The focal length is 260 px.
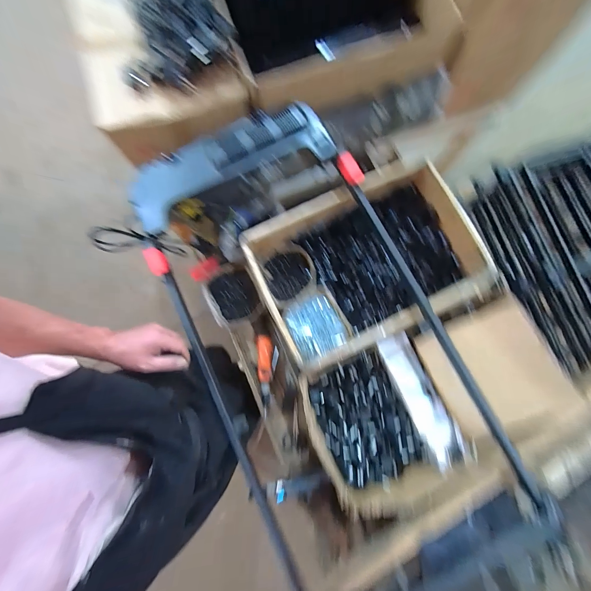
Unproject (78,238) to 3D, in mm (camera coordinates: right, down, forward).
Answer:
(-1376, -360, 1674)

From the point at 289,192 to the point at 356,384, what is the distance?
67.1 cm

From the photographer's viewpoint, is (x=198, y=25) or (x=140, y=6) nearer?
(x=198, y=25)

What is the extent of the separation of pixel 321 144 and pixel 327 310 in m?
0.407

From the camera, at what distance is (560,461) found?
57.0cm

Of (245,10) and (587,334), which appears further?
(587,334)

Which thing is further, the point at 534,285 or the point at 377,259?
the point at 534,285

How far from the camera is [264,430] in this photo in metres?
0.732

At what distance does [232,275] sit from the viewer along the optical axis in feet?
2.492

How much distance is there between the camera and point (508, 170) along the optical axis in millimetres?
1216

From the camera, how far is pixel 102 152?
1.581 m

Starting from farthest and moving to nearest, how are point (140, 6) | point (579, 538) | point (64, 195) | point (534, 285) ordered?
1. point (64, 195)
2. point (534, 285)
3. point (140, 6)
4. point (579, 538)

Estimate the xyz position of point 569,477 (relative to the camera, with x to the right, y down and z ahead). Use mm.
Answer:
(601, 399, 579)

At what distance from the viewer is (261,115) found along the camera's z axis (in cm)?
62.4

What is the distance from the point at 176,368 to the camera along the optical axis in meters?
0.493

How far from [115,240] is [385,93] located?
791 millimetres

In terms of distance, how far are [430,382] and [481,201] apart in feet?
3.698

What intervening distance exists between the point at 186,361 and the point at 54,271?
1.740m

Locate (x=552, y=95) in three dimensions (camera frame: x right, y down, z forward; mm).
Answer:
(1191, -925, 1223)

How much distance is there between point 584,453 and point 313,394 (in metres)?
0.623

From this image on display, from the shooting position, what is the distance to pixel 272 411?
0.764m

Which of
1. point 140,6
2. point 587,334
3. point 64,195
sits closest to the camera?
point 140,6

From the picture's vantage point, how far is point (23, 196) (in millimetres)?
1599
